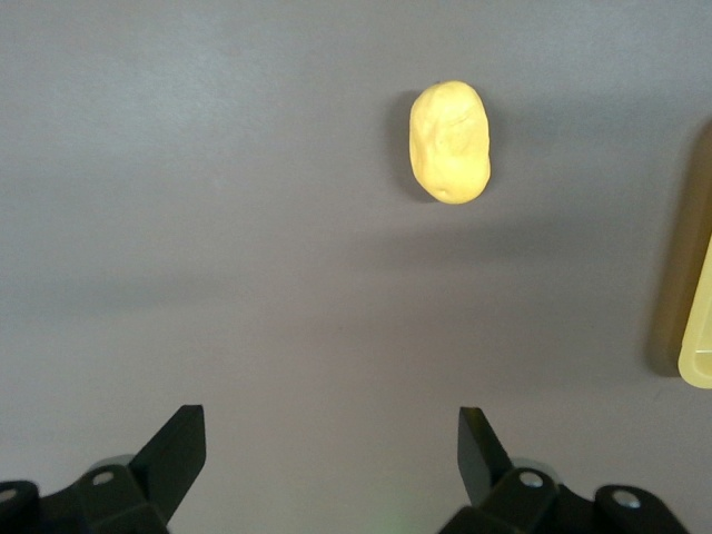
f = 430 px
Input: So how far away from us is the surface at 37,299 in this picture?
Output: 410 mm
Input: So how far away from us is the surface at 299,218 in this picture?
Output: 375 mm
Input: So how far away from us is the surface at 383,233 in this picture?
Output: 378 mm
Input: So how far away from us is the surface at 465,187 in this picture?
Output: 317 mm
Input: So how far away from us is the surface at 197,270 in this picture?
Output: 395 mm
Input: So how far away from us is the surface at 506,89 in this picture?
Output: 336 mm
